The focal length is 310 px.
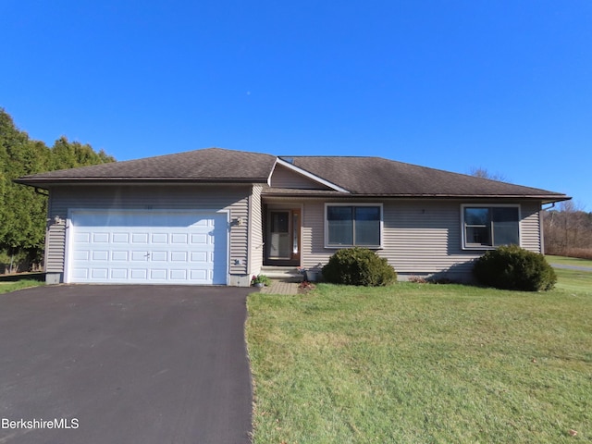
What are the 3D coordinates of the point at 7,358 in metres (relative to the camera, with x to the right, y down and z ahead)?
(-3.62, 1.71, 3.88)

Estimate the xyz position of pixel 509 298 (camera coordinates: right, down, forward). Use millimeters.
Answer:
(5647, 2021, 8180)

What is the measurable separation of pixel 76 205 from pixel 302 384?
911 cm

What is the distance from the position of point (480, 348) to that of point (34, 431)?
526 centimetres

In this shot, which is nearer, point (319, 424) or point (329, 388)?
point (319, 424)

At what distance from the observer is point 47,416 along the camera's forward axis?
2686 mm

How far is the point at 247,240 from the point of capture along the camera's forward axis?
350 inches

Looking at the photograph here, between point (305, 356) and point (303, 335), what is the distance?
0.86 m

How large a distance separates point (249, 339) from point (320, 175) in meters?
9.19

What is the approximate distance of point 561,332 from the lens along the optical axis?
537cm

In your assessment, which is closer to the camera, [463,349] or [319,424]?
[319,424]

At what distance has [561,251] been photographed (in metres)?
36.7

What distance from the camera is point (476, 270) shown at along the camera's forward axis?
10.4 m

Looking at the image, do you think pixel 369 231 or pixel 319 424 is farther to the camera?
pixel 369 231

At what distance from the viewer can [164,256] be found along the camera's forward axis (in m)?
8.94

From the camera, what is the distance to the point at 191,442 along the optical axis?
7.78 ft

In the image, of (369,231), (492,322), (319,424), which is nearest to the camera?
(319,424)

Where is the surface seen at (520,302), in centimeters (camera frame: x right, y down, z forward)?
(554, 200, 763)

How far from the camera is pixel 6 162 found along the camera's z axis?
12195 millimetres

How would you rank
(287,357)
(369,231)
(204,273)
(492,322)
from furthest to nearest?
1. (369,231)
2. (204,273)
3. (492,322)
4. (287,357)

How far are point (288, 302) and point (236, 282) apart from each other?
2280 mm

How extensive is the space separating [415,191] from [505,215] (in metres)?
3.27

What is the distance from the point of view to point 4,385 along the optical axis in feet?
10.6
